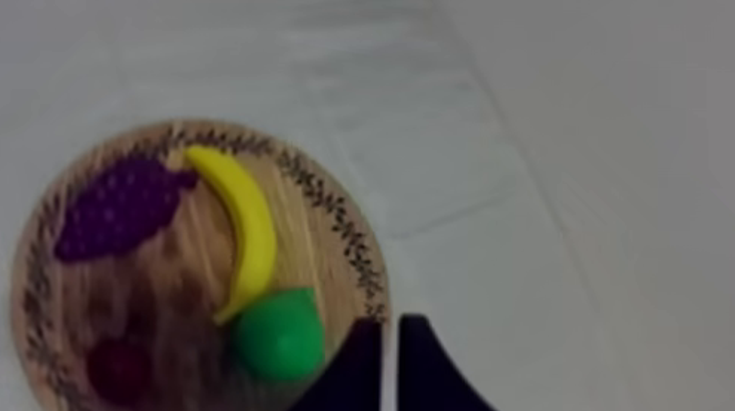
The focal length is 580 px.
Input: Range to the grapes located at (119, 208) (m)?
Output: 0.387m
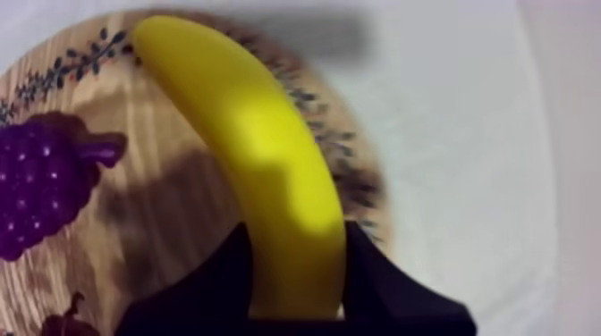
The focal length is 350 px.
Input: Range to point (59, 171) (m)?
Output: 0.131m
